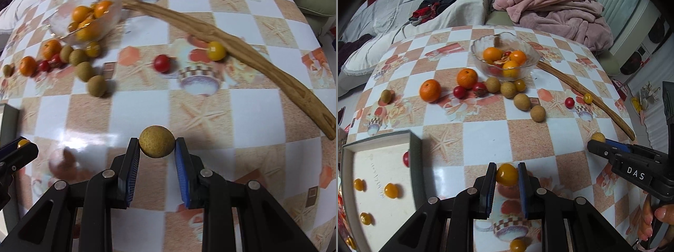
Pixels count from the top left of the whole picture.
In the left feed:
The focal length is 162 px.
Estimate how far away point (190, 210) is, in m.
0.13
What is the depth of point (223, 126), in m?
0.15
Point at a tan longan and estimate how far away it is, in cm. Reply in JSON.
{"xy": [157, 142], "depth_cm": 10.8}
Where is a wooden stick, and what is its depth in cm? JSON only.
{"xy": [239, 49], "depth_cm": 16.5}
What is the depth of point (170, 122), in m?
0.16
